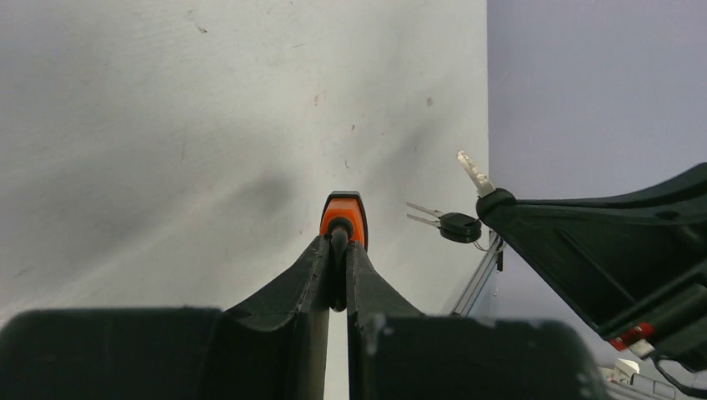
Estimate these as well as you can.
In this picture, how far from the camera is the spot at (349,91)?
Around 0.270 m.
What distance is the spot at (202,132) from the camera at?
Around 0.182 m.
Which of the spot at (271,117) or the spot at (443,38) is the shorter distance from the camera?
The spot at (271,117).
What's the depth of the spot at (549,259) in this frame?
Around 0.195 m.
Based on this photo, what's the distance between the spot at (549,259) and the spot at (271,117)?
Around 0.177 m.
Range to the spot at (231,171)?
Around 0.200 m.
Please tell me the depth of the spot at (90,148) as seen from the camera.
Around 0.145 m.
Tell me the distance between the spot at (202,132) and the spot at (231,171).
Around 0.027 m.
